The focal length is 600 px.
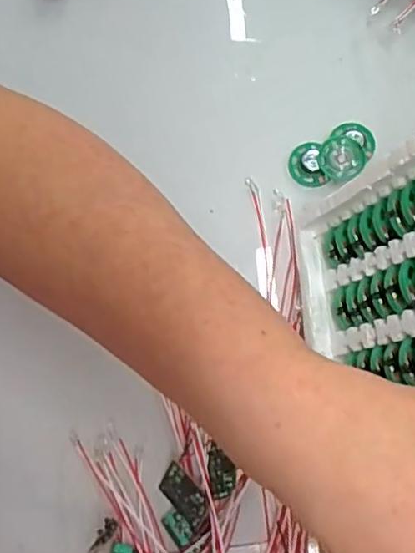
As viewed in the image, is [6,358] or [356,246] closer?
[356,246]

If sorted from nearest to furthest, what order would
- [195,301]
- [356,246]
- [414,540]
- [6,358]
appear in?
[414,540] → [195,301] → [356,246] → [6,358]

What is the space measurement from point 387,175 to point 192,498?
0.588ft

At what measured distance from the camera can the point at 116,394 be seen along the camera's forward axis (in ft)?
1.098

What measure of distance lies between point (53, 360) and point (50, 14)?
23.6 cm

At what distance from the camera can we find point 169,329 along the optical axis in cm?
18.5

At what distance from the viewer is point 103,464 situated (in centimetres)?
31.9

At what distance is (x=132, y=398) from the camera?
0.334 metres

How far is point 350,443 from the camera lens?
0.505ft

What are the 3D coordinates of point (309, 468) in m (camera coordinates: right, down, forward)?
(0.026, 0.046, 0.156)

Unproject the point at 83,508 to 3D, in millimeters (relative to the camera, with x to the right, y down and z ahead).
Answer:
(-61, 112, 324)

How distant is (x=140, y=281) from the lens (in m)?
0.193

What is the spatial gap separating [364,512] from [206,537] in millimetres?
182

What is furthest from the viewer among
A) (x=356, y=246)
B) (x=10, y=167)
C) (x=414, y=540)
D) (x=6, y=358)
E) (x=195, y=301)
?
(x=6, y=358)

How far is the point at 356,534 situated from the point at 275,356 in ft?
0.152

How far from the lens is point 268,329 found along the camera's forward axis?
17.7 cm

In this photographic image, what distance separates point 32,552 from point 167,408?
9.0 centimetres

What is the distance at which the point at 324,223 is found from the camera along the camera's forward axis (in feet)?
1.065

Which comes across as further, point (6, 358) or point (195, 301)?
point (6, 358)

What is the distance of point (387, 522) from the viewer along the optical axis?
0.147 meters

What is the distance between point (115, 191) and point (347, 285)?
0.470 feet

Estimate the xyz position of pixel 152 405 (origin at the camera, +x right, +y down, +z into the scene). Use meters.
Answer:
(-0.028, 0.066, 0.334)

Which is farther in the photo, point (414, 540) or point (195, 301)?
point (195, 301)
